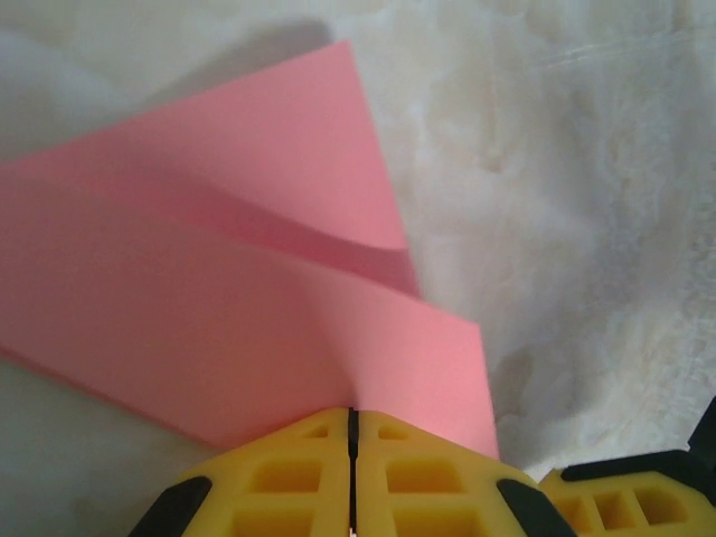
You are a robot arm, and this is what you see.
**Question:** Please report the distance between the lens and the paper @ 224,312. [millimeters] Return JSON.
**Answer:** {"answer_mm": 74}

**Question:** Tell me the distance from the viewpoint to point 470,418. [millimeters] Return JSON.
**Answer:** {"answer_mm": 130}

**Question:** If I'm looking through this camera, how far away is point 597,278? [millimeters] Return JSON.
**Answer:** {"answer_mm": 189}

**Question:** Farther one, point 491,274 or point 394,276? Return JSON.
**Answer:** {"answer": "point 491,274"}

